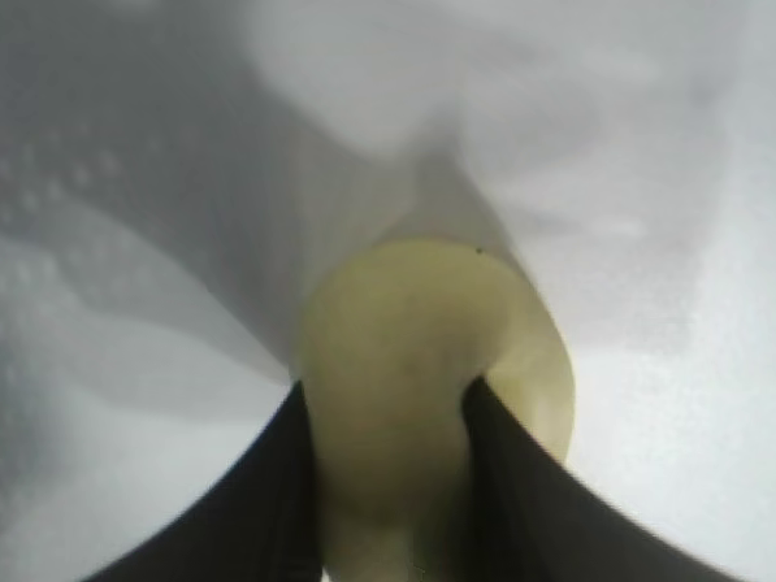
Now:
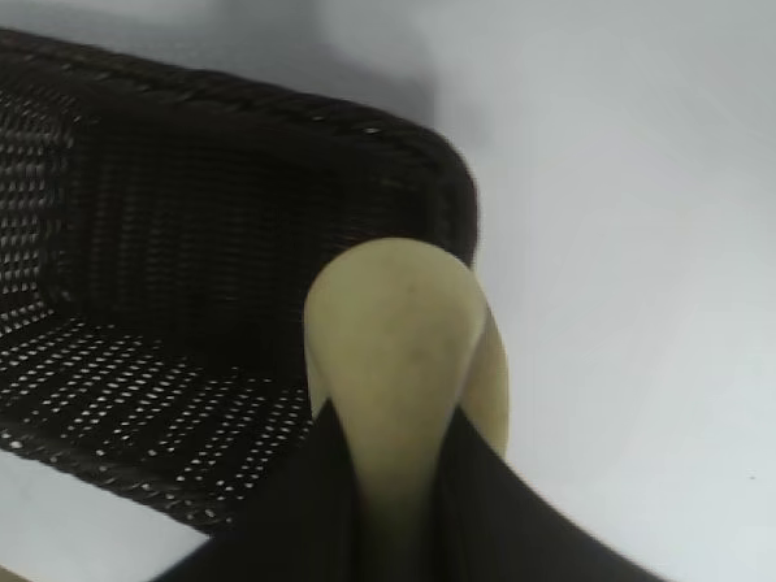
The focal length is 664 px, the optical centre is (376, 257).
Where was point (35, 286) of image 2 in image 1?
out of view
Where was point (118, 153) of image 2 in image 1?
out of view
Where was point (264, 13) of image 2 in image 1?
out of view
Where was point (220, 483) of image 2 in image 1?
out of view
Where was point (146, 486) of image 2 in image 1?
out of view
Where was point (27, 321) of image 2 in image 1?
out of view
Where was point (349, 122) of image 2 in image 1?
out of view
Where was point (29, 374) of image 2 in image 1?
out of view
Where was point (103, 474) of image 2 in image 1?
out of view
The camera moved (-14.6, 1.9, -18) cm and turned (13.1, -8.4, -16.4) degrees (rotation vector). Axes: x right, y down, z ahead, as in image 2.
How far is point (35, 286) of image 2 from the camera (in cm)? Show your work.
Same point in image 1: out of view, so can't triangulate
Depth ≈ 39.8 cm
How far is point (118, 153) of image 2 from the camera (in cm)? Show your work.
Same point in image 1: out of view, so can't triangulate
Depth ≈ 38.5 cm
